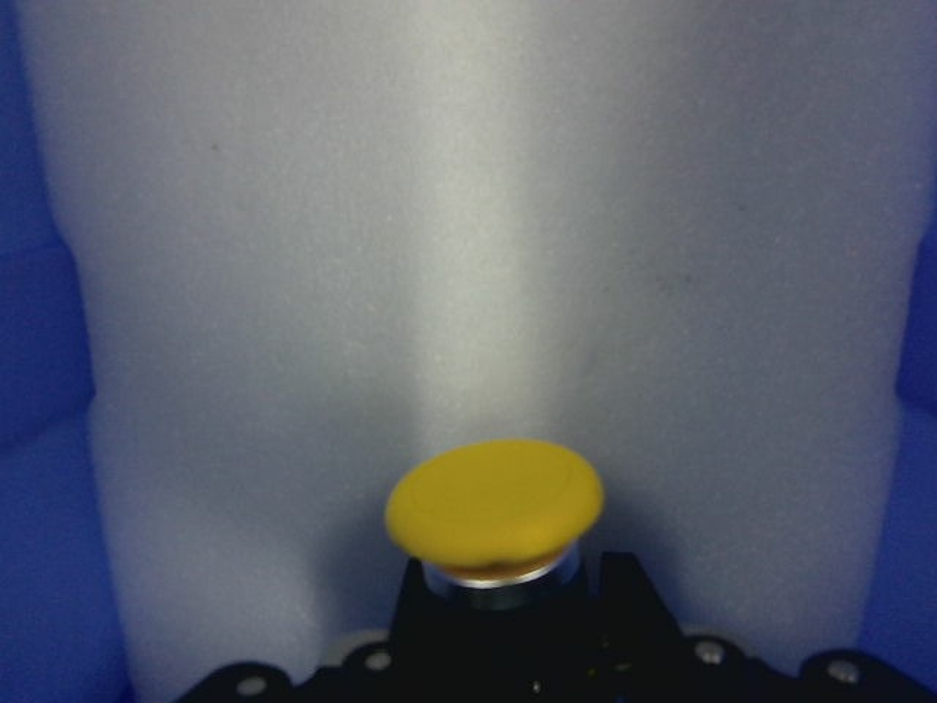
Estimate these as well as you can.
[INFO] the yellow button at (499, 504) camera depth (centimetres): 12.5
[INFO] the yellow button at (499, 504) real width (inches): 1.6
